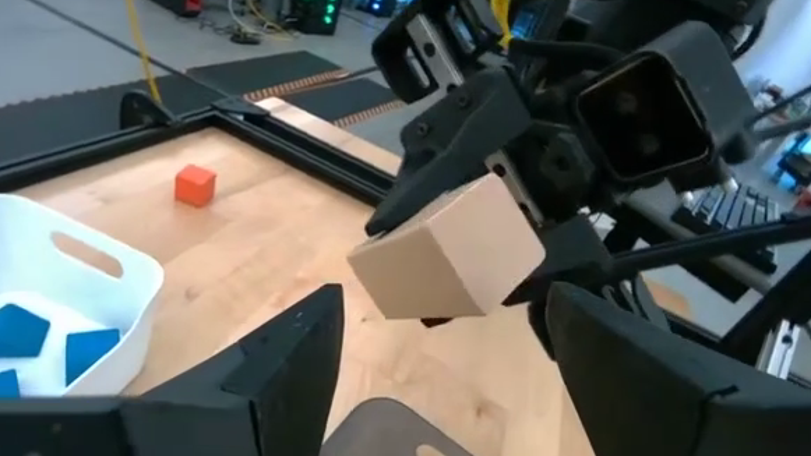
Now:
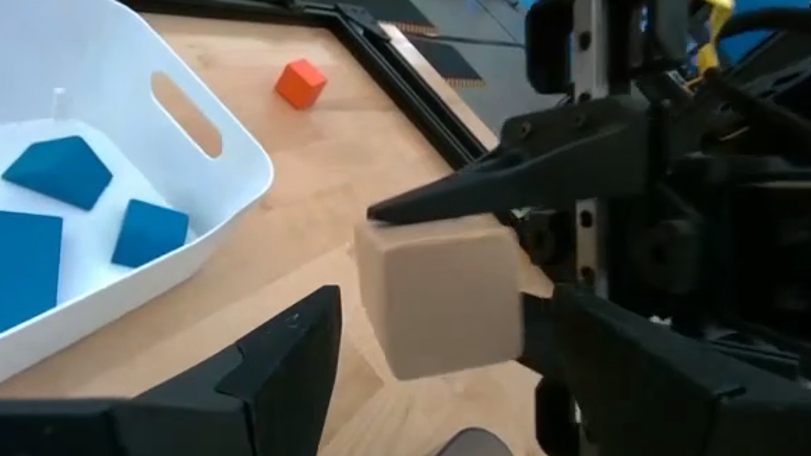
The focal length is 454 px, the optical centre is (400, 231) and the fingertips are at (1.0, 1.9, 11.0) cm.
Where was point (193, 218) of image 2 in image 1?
[121, 329]
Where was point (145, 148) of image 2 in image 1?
[68, 290]
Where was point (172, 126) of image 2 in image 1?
[81, 267]
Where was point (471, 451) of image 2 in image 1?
[379, 417]
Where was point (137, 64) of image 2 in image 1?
[34, 234]
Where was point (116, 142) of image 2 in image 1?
[44, 295]
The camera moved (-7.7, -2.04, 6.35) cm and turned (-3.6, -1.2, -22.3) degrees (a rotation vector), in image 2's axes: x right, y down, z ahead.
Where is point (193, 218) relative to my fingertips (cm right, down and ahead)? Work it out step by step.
Match in image 1: (121, 329)
Lens distortion: small
Corrected for the turn = (121, 329) rotated by (3.6, 1.2, 22.3) degrees = (124, 190)
Disparity in x = 124 - 193 = -69 px
Pixels from centre = 124 - 400 = -276 px
Depth = (focal length * move right - pixels from centre * move ahead) / disparity = (454 * (-7.7) - (-276) * 6.35) / (-69) = (-3495.8 - (-1752.6)) / (-69) = -1743.2 / (-69) = 25.3 cm
Right of the camera = (x - centre x) * depth / focal length = (193 - 400) * 25.3 / 454 = -11.5 cm
Down from the camera = (y - centre y) * depth / focal length = (218 - 231) * 25.3 / 454 = -0.7 cm
Offset = (right, down, depth) - fingertips = (-11.5, -0.7, 25.3) - (1.0, 1.9, 11.0) = (-12.5, -2.6, 14.3) cm
Between the fingers? no
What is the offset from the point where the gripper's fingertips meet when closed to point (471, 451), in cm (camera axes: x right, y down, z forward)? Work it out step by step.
Match in image 1: (379, 417)
Lens distortion: small
Corrected for the turn = (379, 417) rotated by (3.6, 1.2, 22.3) degrees = (327, 365)
Disparity in x = 327 - 471 = -144 px
Pixels from centre = 327 - 400 = -73 px
Depth = (focal length * move right - pixels from centre * move ahead) / disparity = (454 * (-7.7) - (-73) * 6.35) / (-144) = (-3495.8 - (-463.55)) / (-144) = -3032.25 / (-144) = 21.1 cm
Right of the camera = (x - centre x) * depth / focal length = (471 - 400) * 21.1 / 454 = 3.3 cm
Down from the camera = (y - centre y) * depth / focal length = (451 - 231) * 21.1 / 454 = 10.2 cm
Offset = (right, down, depth) - fingertips = (3.3, 10.2, 21.1) - (1.0, 1.9, 11.0) = (2.3, 8.3, 10.1) cm
Between the fingers? no
